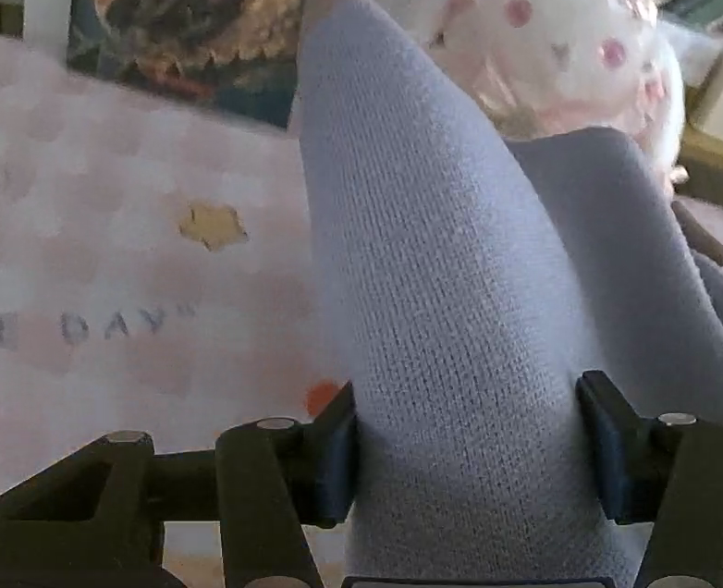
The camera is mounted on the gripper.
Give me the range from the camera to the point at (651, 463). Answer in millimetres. 96 millimetres.
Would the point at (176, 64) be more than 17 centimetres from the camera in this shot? Yes.
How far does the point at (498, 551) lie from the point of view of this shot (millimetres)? 111 millimetres.
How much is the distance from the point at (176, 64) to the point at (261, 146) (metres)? 0.078 metres.
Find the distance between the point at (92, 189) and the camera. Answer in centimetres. 34.6 centimetres.
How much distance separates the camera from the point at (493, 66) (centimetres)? 39.4 centimetres.
